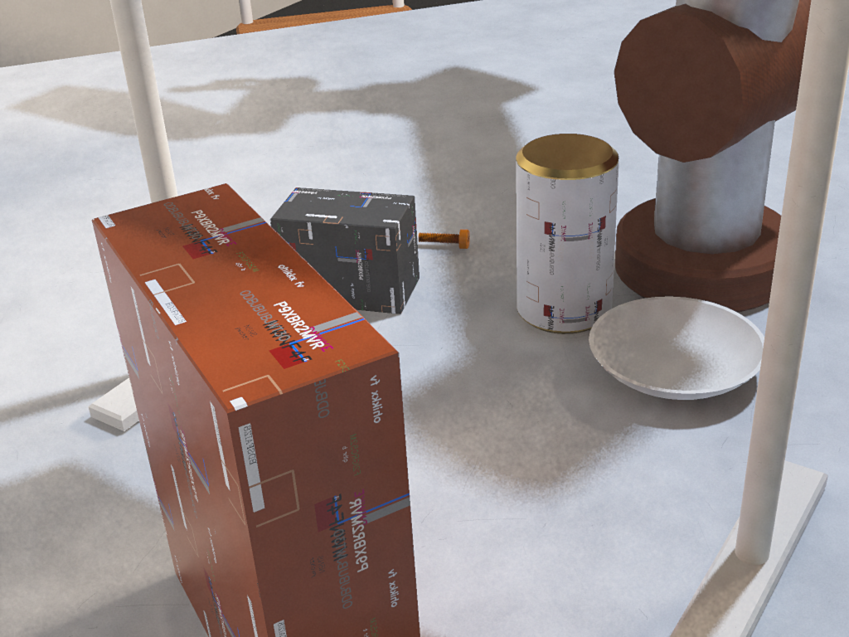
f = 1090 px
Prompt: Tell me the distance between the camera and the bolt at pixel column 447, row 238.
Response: Around 0.852 meters

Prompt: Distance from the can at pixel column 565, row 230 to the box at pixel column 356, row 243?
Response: Around 0.148 meters

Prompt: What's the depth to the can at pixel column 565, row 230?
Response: Around 0.698 meters

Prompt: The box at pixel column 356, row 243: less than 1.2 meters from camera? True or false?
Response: True

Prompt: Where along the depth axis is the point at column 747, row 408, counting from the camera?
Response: Around 0.665 meters

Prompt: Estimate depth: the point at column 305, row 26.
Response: Around 1.363 meters

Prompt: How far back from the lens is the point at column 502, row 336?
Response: Around 0.746 meters

